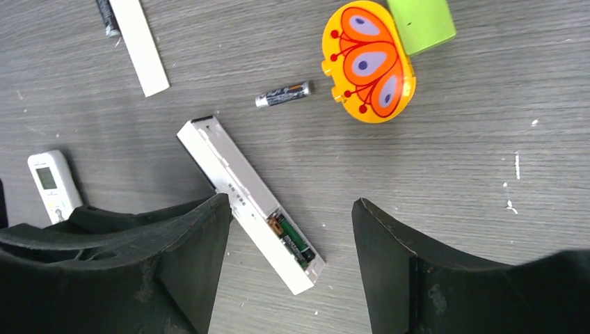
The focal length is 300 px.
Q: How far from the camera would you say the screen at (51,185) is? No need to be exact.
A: That's 328 mm.
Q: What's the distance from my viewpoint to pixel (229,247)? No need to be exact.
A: 278 mm or so.
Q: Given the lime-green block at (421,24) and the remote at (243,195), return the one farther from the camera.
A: My answer is the remote.
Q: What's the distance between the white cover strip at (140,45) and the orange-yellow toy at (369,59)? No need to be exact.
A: ~198 mm
